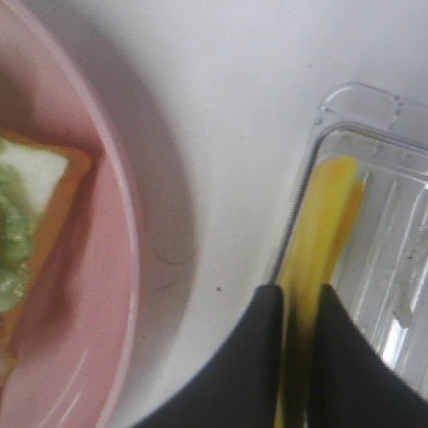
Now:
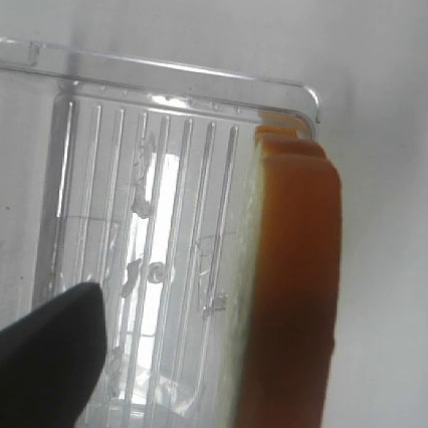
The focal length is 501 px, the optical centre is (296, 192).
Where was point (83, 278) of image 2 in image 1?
hidden
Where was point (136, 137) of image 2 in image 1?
[411, 222]
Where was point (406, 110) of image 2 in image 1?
out of view
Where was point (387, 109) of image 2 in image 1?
out of view
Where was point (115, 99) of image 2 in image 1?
[393, 171]
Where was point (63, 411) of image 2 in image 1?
on the gripper
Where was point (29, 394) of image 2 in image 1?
on the gripper
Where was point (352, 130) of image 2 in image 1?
out of view
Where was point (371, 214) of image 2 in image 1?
out of view
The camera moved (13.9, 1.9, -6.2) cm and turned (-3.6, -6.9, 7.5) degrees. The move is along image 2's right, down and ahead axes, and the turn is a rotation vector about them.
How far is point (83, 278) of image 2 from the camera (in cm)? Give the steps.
Same point in image 1: hidden, so can't triangulate
Depth: about 24.7 cm
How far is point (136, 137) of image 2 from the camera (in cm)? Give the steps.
Same point in image 1: (411, 222)
Lens distortion: small
Corrected for the turn = (411, 222) rotated by (3.6, 6.9, -7.5) degrees = (477, 171)
Shift in x = 477 - 136 = 341 px
Pixels from centre = 477 - 296 = 181 px
Depth = (focal length * move right - pixels from centre * move ahead) / shift = (501 * 13.9 - 181 * (-6.2)) / 341 = (6963.9 - (-1122.2)) / 341 = 8086.1 / 341 = 23.7 cm
